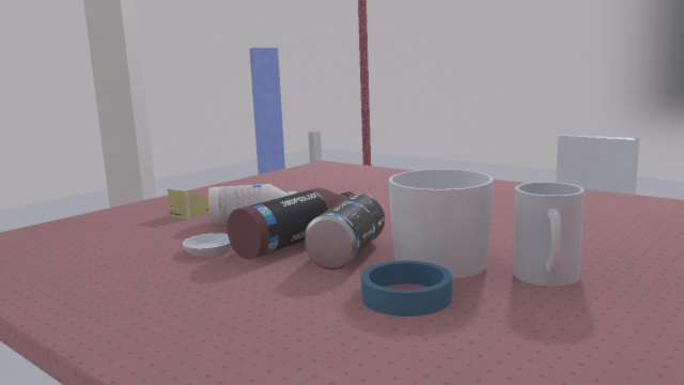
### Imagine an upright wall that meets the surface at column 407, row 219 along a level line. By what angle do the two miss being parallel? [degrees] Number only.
2

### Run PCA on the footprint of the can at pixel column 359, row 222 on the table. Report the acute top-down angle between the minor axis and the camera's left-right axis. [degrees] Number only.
21

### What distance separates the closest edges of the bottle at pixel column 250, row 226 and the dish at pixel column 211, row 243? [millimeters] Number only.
6

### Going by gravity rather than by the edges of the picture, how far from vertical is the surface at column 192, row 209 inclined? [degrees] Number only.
0

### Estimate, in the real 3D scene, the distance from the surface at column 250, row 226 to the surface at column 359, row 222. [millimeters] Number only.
135

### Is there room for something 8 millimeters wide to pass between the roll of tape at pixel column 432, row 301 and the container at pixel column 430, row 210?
Yep.

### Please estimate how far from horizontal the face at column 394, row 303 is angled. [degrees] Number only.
90

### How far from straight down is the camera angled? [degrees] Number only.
77

